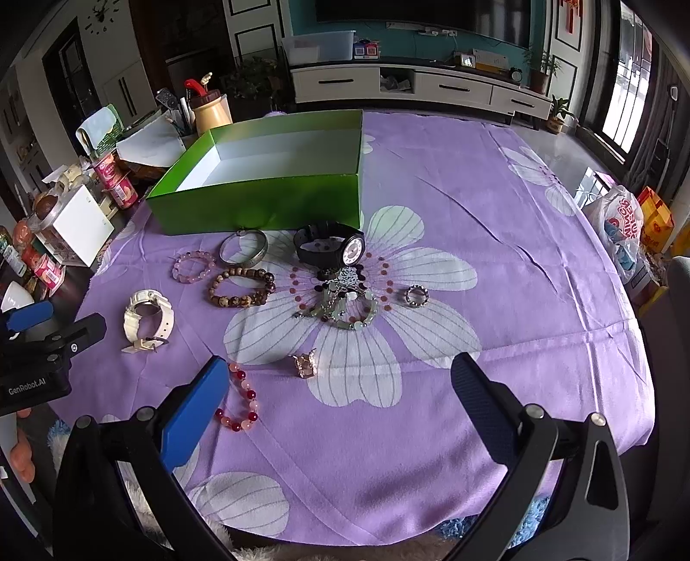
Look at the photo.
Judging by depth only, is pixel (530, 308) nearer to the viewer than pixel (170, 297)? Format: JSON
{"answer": true}
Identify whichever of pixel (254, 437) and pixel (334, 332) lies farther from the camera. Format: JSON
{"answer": "pixel (334, 332)"}
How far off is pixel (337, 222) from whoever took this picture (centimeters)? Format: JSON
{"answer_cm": 28.5}
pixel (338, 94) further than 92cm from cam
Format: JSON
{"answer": true}
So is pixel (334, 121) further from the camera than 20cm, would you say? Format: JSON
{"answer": true}
